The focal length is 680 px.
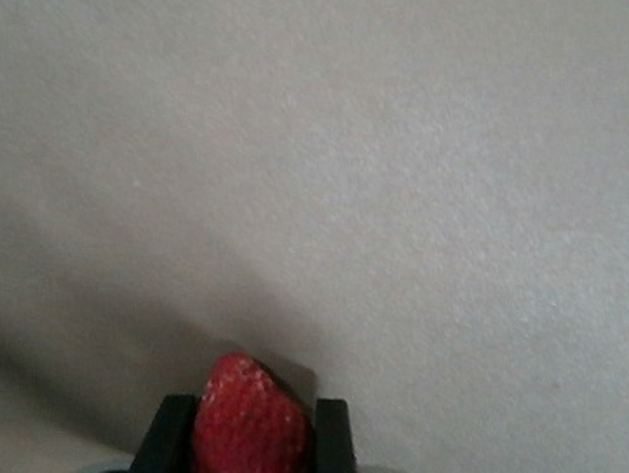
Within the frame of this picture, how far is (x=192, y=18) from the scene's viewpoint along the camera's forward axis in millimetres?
142

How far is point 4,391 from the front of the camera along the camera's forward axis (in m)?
0.151

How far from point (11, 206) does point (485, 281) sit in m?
0.110

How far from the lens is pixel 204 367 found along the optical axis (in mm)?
157

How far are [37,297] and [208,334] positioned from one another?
0.127 ft

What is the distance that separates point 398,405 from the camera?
6.55 inches

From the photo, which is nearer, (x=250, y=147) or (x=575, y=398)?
(x=250, y=147)

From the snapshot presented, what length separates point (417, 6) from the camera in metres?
0.149

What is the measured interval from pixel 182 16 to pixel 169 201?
0.040 metres

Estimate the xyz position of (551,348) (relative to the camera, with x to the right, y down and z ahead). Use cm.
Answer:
(5.9, 2.8, 17.0)

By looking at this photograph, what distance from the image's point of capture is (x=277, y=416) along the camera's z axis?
14.3 cm

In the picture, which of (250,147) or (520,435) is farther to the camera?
(520,435)

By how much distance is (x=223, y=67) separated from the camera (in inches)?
5.70

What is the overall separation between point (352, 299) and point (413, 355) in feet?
0.069

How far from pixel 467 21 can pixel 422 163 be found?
3.3 centimetres

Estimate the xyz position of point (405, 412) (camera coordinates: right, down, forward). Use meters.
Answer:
(0.022, 0.043, 0.167)

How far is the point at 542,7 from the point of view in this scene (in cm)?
15.3

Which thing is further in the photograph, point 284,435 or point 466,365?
point 466,365

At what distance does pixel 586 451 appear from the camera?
17.7 centimetres

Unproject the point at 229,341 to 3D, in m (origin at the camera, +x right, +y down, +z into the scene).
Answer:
(-0.020, 0.024, 0.157)
